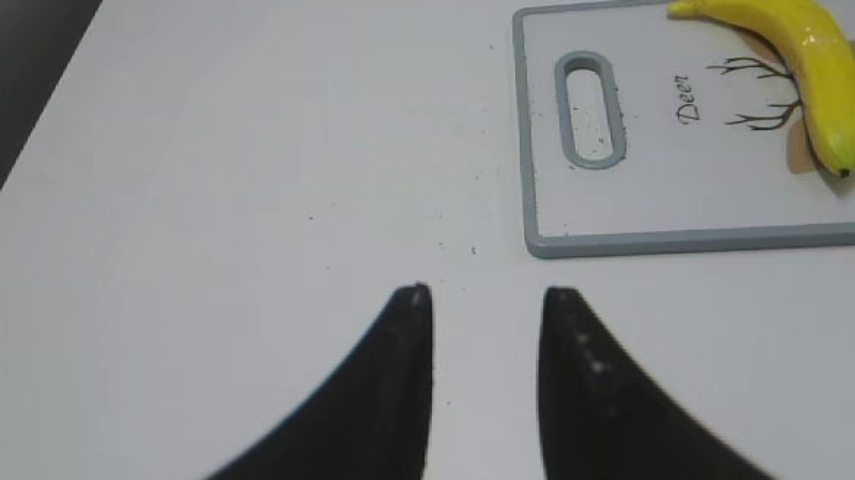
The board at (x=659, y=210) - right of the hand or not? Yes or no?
yes
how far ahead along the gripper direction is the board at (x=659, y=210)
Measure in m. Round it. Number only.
0.27
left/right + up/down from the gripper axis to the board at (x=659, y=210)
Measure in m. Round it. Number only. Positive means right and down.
(0.10, 0.11)
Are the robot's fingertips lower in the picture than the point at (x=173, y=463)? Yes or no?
no
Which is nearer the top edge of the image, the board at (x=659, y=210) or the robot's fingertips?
the board at (x=659, y=210)
